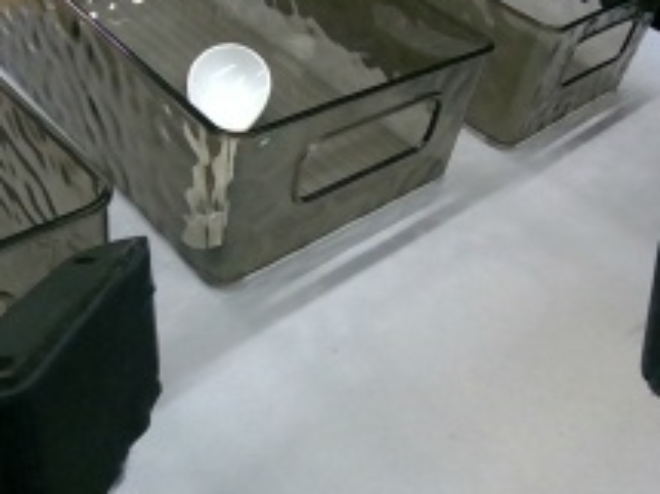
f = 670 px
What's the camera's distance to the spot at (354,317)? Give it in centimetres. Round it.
Approximately 27cm.
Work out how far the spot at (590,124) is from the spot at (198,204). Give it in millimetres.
Around 281mm, point to point.
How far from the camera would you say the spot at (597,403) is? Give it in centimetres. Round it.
Roughly 26cm from the viewpoint.
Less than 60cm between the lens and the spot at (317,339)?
Yep
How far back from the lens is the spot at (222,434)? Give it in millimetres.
The depth is 225mm.
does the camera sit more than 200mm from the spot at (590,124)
Yep
